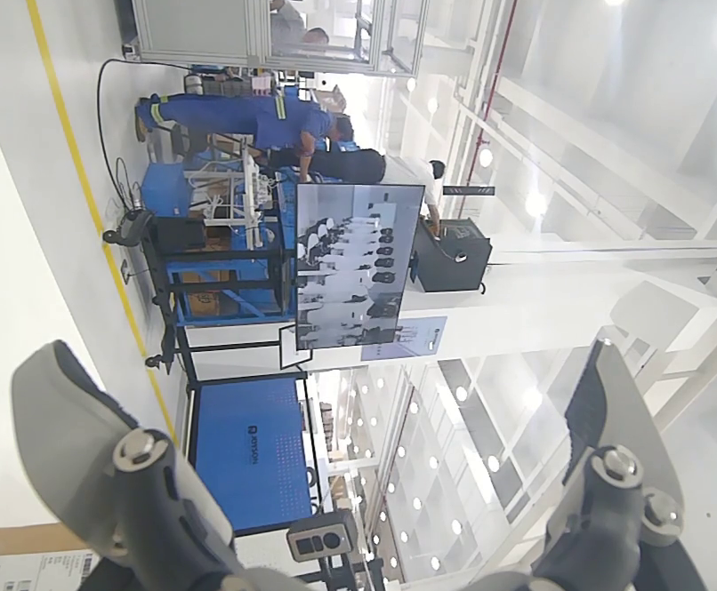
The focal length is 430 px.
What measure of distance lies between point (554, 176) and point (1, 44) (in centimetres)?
656.4

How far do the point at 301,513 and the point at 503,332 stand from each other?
2.827 m

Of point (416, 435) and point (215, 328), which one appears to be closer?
point (215, 328)

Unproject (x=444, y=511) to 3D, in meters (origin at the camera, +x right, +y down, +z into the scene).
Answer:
(1.390, 3.516, 6.600)

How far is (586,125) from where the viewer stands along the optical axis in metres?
5.961

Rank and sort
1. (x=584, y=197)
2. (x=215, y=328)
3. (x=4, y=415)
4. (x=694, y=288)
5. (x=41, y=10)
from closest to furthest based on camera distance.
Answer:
(x=4, y=415)
(x=41, y=10)
(x=215, y=328)
(x=694, y=288)
(x=584, y=197)

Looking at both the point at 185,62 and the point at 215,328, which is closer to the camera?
the point at 185,62

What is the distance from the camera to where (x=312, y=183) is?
105.26 inches

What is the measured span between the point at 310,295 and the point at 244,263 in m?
0.625

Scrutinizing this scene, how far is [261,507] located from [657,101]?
21.594 feet

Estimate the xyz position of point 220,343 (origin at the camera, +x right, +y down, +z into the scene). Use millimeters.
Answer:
(-1252, 437, 3917)

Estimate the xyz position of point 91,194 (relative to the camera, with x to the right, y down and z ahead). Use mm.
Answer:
(-1364, -517, 2257)

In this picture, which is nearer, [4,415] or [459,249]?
[4,415]

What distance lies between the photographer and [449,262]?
4159 mm

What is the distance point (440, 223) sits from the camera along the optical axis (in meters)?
4.292

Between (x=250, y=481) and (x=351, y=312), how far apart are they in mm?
1661

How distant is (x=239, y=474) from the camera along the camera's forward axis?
11.534 feet

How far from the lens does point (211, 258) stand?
9.896 feet

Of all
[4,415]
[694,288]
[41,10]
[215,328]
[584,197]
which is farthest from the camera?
[584,197]

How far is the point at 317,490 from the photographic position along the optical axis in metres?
3.478

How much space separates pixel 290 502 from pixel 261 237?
212.5 centimetres

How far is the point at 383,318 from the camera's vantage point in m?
3.382

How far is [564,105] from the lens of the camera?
6.189m
